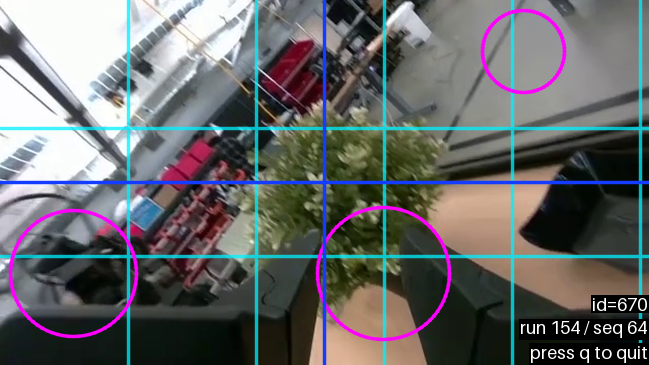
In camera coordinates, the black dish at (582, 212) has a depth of 0.25 meters.
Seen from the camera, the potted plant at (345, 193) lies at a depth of 0.25 meters.
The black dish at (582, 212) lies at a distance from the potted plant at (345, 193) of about 0.19 meters.
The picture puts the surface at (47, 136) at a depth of 3.06 meters.
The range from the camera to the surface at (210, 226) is 2.21 meters.
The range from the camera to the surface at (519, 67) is 2.22 meters.
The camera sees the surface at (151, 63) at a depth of 3.55 meters.
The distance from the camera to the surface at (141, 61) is 3.50 meters.
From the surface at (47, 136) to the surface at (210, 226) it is 2.16 meters.
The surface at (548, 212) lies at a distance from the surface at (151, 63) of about 4.11 meters.
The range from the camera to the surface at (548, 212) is 0.25 meters.
